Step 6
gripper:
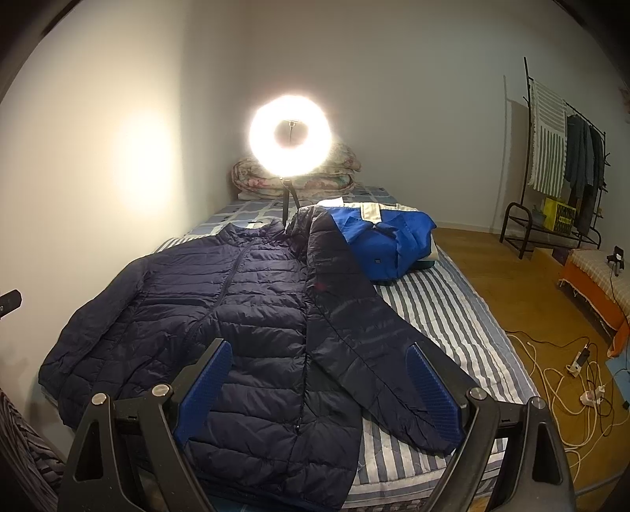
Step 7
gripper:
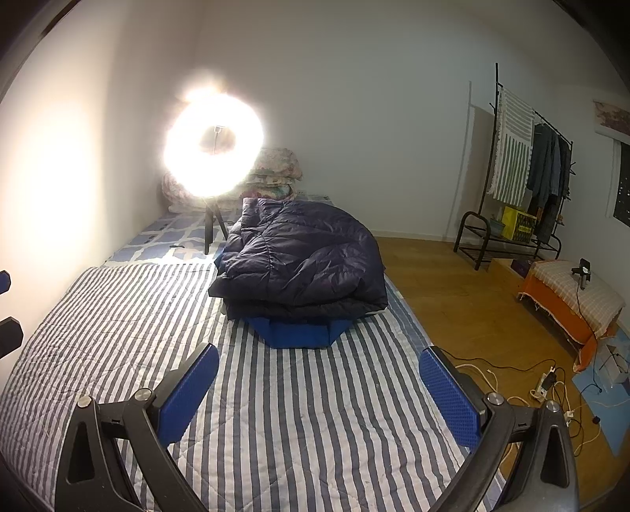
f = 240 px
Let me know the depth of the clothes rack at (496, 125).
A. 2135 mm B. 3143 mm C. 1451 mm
C
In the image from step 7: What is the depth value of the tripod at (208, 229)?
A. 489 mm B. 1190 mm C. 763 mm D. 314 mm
C
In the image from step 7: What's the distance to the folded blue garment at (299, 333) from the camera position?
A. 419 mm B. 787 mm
A
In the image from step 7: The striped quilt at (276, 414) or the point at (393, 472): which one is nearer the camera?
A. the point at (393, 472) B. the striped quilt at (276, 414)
A
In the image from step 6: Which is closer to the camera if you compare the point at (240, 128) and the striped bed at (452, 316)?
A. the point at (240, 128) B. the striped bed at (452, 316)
B
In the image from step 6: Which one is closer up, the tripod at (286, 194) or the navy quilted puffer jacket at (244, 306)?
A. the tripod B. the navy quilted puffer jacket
B
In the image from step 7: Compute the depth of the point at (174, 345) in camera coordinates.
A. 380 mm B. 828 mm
A
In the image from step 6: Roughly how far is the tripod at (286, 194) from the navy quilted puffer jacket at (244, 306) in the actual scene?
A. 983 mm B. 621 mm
B
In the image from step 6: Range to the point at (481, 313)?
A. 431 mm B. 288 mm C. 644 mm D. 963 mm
A
